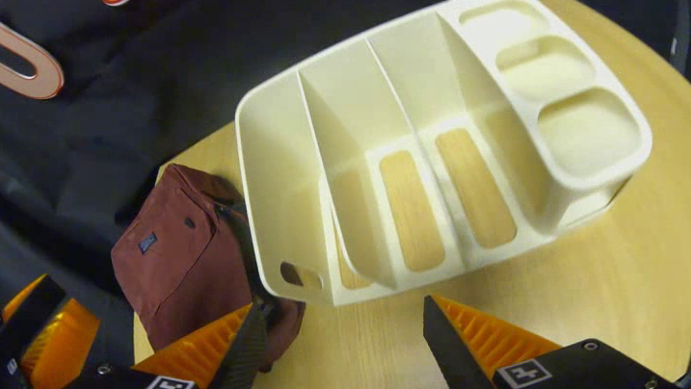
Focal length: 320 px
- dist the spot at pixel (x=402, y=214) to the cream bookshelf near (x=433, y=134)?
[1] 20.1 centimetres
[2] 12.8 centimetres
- 2
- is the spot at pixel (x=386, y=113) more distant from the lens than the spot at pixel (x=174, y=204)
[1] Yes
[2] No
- 2
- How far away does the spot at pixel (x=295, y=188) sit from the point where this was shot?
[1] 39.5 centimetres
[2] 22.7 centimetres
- 1
